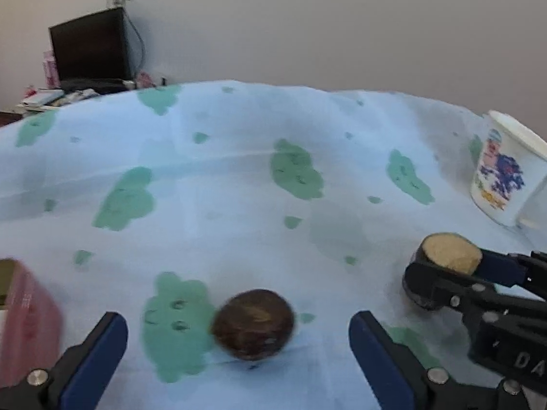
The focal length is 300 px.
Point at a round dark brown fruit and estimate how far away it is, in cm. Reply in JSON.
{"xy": [252, 331], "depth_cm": 12.8}
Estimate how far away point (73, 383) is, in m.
0.067
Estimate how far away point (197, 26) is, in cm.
114.9
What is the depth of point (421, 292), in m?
0.134
